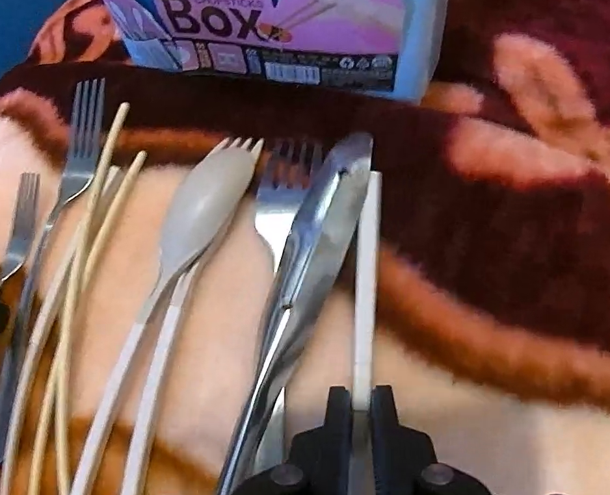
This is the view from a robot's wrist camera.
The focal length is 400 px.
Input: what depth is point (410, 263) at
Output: Around 13.8 centimetres.
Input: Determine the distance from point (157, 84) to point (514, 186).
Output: Around 19.0 centimetres, point to point.
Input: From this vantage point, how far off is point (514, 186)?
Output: The camera is 14.4 centimetres from point (514, 186).
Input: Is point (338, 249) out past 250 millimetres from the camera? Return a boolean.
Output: False
